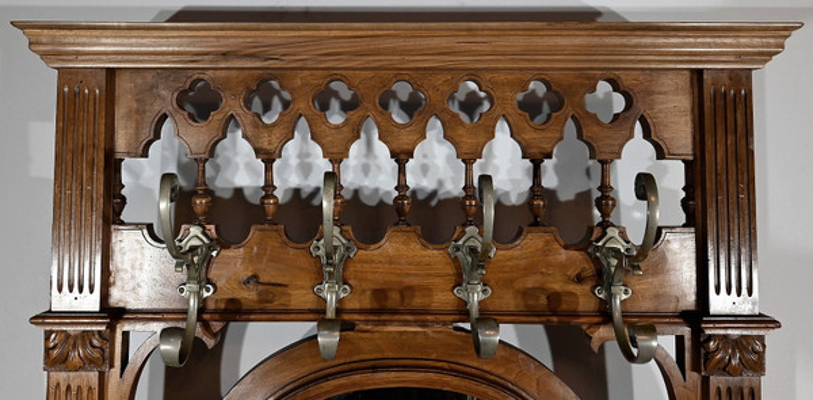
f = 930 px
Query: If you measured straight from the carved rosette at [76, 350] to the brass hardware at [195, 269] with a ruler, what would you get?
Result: Roughly 0.20 m.
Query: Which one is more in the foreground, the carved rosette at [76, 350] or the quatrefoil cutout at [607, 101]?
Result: Should be the carved rosette.
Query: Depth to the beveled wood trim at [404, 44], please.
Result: About 1.33 m from the camera.
